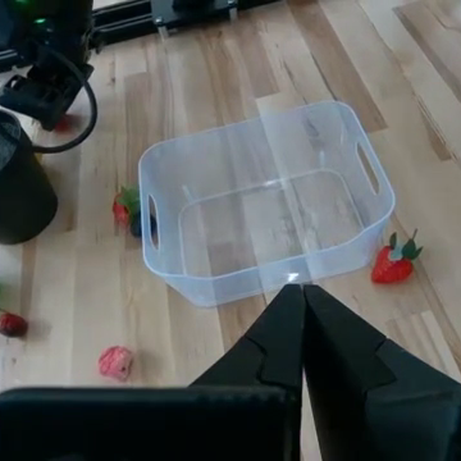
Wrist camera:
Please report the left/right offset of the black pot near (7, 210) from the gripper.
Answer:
left by 0.258m
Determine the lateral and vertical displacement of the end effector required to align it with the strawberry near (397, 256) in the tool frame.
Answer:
right by 0.096m / down by 0.082m
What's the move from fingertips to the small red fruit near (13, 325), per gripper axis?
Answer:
left by 0.238m / down by 0.144m / forward by 0.217m
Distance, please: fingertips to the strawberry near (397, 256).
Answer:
0.261m
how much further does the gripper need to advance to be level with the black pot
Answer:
0.272m
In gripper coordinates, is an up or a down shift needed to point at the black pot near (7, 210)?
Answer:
down
